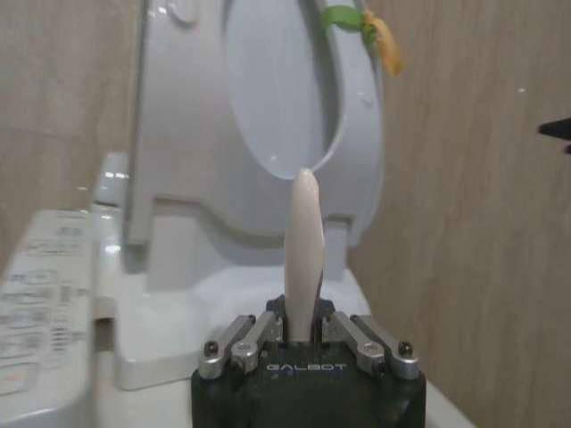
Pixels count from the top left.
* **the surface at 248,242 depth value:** 421 mm
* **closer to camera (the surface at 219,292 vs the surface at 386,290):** The surface at 219,292
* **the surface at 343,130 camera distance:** 438 mm
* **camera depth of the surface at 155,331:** 321 mm
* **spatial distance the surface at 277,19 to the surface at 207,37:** 180 mm
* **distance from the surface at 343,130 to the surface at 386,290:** 486 mm
